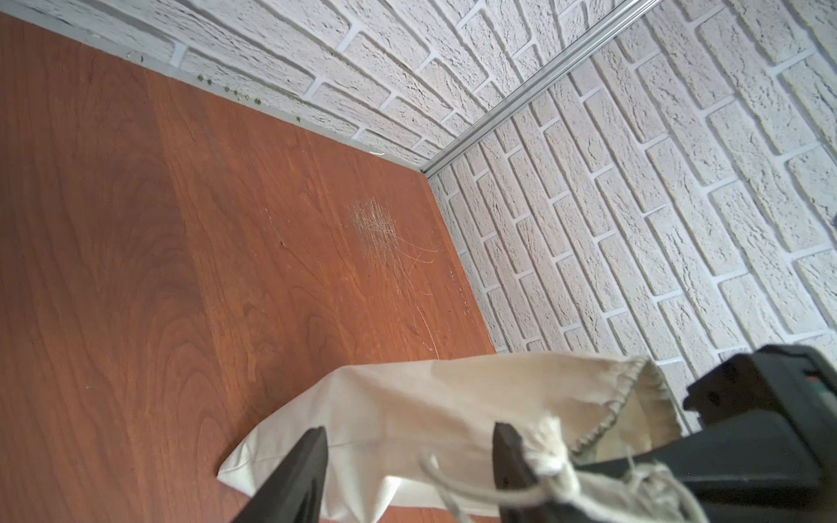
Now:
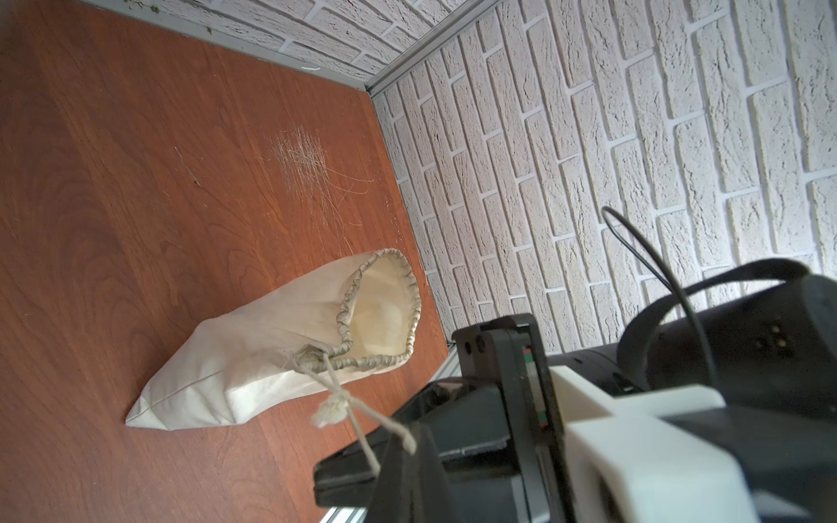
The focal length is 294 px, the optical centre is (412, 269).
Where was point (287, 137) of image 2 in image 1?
[362, 207]
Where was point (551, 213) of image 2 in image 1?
[645, 270]
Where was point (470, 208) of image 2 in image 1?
[542, 273]
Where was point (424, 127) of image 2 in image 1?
[482, 199]
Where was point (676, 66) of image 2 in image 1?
[768, 105]
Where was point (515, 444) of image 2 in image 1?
moved
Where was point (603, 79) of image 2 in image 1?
[680, 130]
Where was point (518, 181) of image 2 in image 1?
[597, 239]
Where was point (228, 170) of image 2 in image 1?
[311, 233]
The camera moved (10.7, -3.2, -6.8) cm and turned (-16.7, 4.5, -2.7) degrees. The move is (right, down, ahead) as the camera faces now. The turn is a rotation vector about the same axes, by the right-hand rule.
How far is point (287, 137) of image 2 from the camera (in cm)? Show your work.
Match in image 1: (362, 207)
Lens distortion: small
Without the rotation = (362, 207) rotated by (16.7, -4.5, 2.7) degrees = (336, 103)
Parallax in x = 336 - 287 = 49 px
Pixels from centre = 336 - 412 = -76 px
Depth = (focal length × move right - pixels from centre × move ahead) / parallax = (294 × 10.7 - (-76) × (-6.8)) / 49 = (3145.8 - 516.8) / 49 = 2629 / 49 = 53.7 cm
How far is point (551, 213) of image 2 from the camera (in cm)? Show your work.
Match in image 1: (645, 270)
Lens distortion: small
Without the rotation = (645, 270) rotated by (16.7, -4.5, 2.7) degrees = (619, 195)
Parallax in x = 619 - 551 = 68 px
Pixels from centre = 619 - 412 = 207 px
Depth = (focal length × move right - pixels from centre × move ahead) / parallax = (294 × 10.7 - 207 × (-6.8)) / 68 = (3145.8 - (-1407.6)) / 68 = 4553.4 / 68 = 67.0 cm
